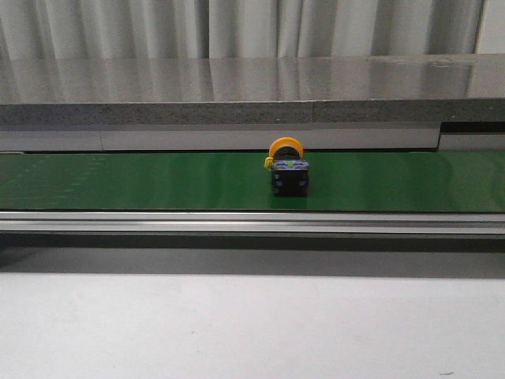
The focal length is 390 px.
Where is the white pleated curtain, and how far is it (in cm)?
(31, 30), 126.1 cm
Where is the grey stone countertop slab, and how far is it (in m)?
(80, 91), 1.315 m
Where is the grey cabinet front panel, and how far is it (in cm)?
(488, 136), 67.1 cm
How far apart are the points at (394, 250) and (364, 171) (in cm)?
9.0
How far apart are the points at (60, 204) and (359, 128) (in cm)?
49.2
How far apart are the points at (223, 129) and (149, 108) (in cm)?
13.0
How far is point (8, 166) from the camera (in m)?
0.463
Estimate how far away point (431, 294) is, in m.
0.346
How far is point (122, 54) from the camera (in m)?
1.261
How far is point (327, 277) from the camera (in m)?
0.372
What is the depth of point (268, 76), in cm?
123.7
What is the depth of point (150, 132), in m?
0.689
